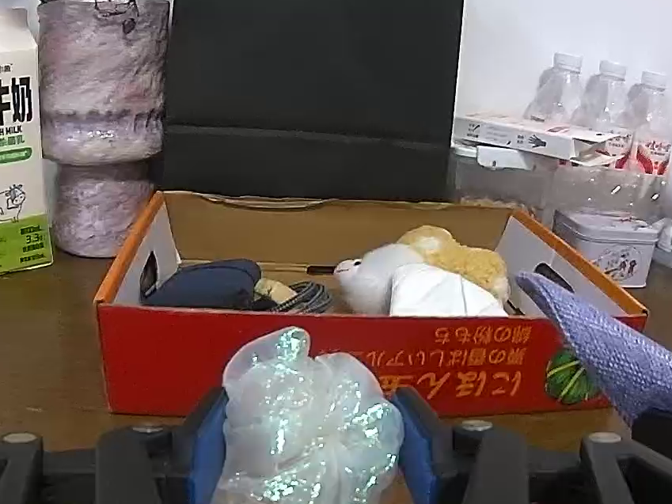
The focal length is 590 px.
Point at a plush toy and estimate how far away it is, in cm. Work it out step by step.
Pixel: (442, 252)
Opposite edges: (410, 231), (508, 282)
Size in pixels = √((508 - 410)² + (282 - 231)²) = 110 px
Real size ≈ 9.0 cm
Distance = focal length × real size / size in pixels = 590 × 9.0 / 110 = 48.3 cm
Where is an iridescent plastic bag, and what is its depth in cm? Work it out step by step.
Pixel: (314, 437)
Opposite edges: (227, 410), (380, 492)
Size in pixels = √((380 - 227)² + (492 - 410)²) = 174 px
Real size ≈ 4.0 cm
Distance = focal length × real size / size in pixels = 590 × 4.0 / 174 = 13.6 cm
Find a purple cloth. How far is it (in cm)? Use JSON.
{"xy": [639, 377], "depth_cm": 17.3}
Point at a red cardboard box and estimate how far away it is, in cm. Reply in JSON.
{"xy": [165, 355], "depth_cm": 30.2}
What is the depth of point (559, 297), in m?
0.199
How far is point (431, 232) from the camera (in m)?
0.478
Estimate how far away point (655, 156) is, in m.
0.592
